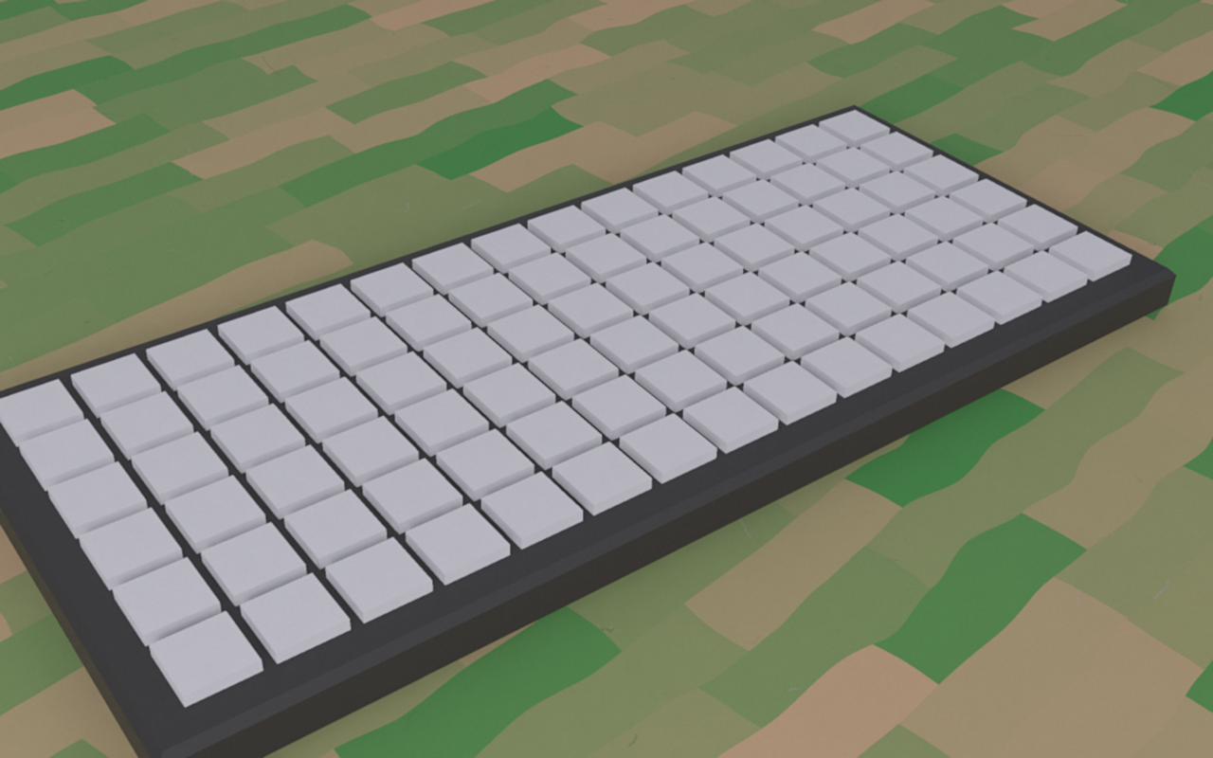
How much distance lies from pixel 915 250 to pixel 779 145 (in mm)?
72

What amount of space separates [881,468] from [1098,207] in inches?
6.33

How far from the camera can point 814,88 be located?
1.756 ft

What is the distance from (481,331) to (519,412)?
0.039 meters

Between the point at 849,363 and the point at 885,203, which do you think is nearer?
the point at 849,363

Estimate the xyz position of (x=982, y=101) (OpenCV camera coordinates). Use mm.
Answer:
(136, -100, 529)

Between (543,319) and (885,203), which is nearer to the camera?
(543,319)

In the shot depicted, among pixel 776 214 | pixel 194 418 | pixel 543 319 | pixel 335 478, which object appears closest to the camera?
pixel 335 478

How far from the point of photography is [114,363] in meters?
0.358

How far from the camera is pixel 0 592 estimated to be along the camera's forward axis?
1.041 feet

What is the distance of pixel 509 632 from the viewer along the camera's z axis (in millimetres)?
308

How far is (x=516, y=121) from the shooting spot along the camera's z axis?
0.508m

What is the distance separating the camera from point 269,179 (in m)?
0.470

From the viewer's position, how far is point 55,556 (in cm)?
30.7

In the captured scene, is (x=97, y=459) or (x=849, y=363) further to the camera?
(x=849, y=363)

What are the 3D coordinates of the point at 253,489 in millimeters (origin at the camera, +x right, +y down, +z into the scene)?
(-79, 25, 326)

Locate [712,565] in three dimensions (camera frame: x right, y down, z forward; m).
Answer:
(0.024, 0.042, 0.330)

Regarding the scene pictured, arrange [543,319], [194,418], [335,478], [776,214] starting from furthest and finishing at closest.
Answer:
[776,214] > [543,319] > [194,418] > [335,478]

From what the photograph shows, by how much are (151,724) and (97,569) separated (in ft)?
0.148

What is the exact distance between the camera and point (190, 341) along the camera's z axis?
36.6 cm

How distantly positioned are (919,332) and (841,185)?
0.079 metres

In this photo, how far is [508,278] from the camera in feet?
1.310

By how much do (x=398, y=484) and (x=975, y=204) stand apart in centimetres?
20.4
